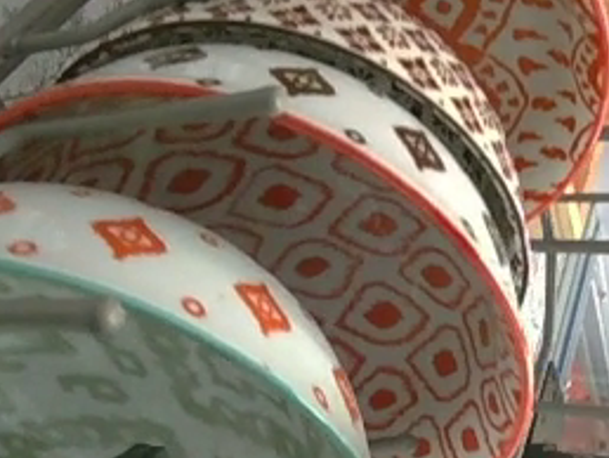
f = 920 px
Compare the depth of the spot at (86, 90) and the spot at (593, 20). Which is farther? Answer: The spot at (593, 20).
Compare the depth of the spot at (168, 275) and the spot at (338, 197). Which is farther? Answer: The spot at (338, 197).
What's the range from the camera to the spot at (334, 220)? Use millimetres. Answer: ~159 mm.
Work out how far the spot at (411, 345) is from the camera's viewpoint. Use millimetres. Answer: ~169 mm.
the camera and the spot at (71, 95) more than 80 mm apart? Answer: Yes.
